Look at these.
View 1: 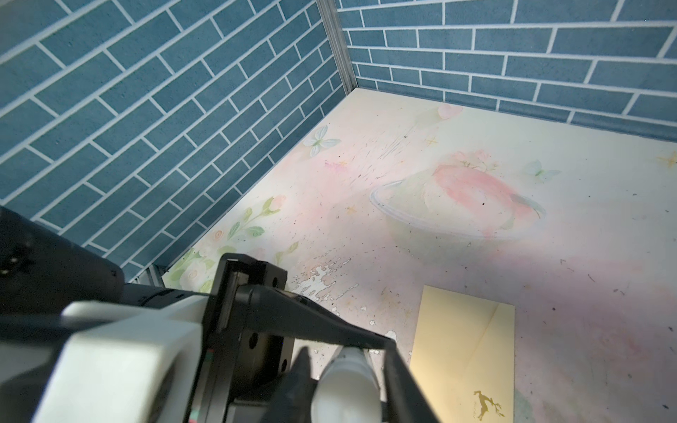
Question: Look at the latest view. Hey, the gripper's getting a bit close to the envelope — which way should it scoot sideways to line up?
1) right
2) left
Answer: 1

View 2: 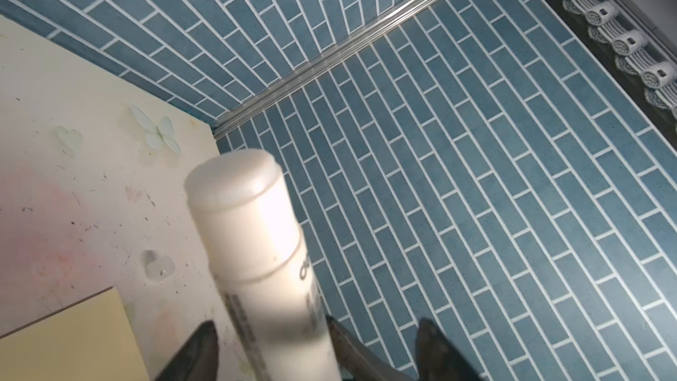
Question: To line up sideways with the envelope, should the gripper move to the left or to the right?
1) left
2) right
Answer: 1

